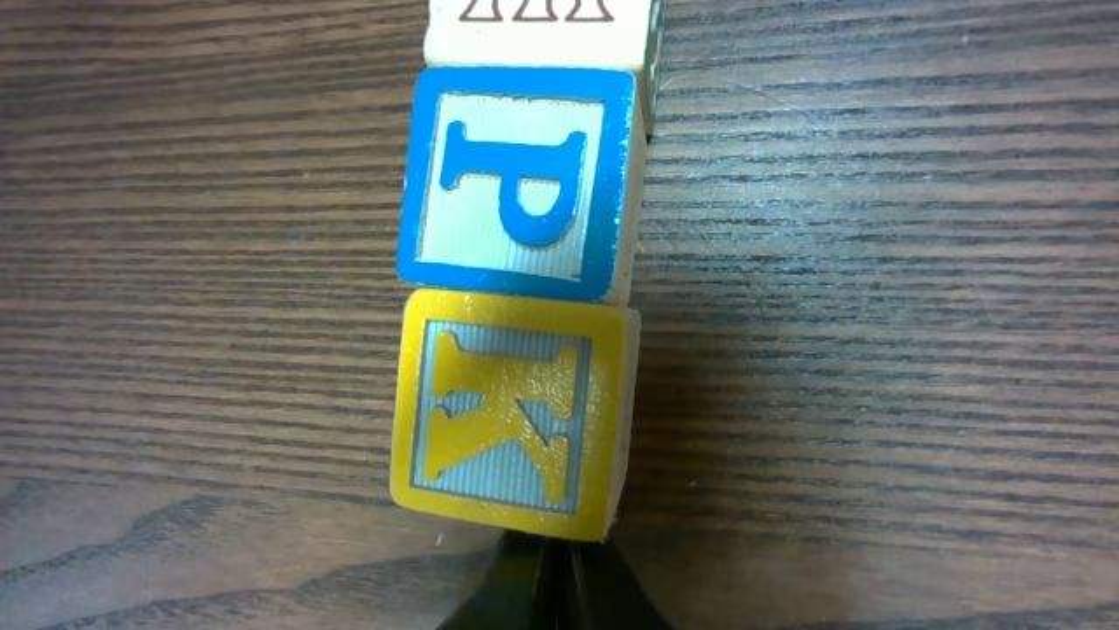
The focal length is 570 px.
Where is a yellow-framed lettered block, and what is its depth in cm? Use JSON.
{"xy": [518, 364], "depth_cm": 7.3}
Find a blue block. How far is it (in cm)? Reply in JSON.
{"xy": [527, 142], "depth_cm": 7.3}
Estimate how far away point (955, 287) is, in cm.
9.0
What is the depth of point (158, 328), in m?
0.121
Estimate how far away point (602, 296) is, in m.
0.071
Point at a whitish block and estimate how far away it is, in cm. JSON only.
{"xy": [553, 34], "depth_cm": 7.2}
